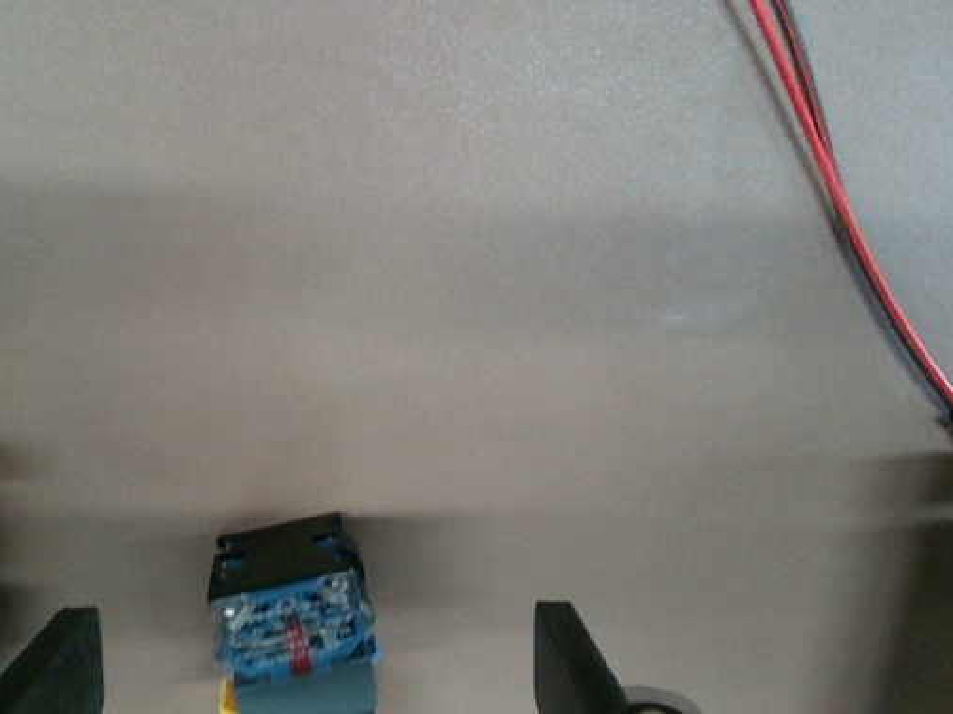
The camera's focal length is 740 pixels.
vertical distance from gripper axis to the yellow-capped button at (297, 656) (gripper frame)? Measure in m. Nudge it 0.008 m down.
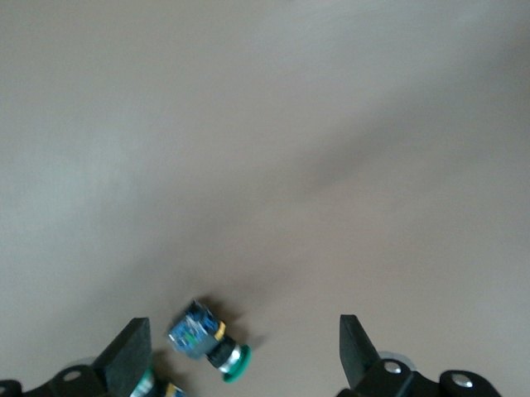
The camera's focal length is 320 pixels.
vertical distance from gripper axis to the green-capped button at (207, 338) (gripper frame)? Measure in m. Nudge it 0.074 m down.
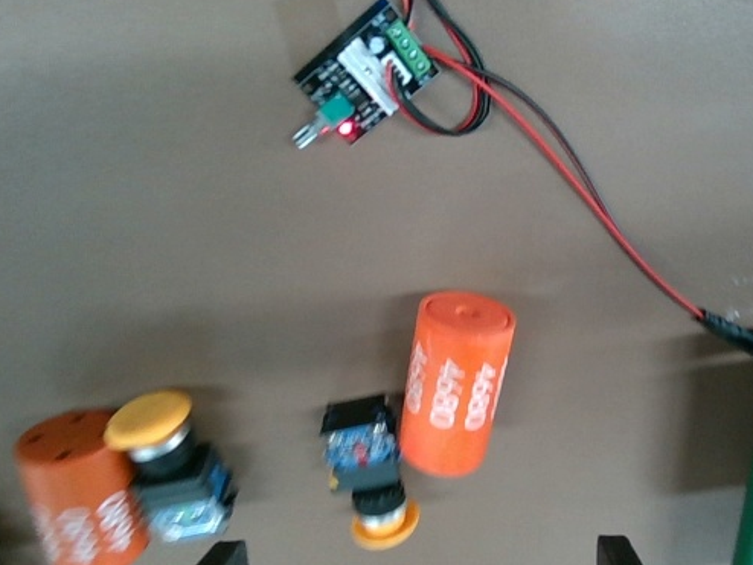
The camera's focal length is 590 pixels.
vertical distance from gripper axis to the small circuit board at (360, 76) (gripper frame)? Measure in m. Nudge it 0.157 m up.
